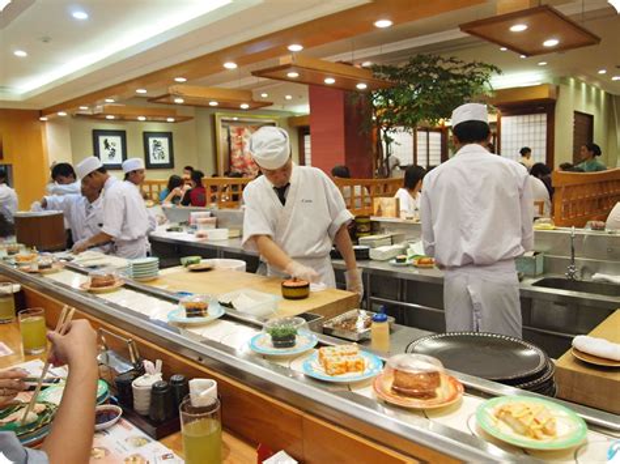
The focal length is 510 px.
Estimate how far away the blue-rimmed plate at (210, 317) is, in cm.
177.7
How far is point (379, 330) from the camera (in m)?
1.676
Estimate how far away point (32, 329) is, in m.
2.107
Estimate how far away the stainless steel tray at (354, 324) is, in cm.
182.5
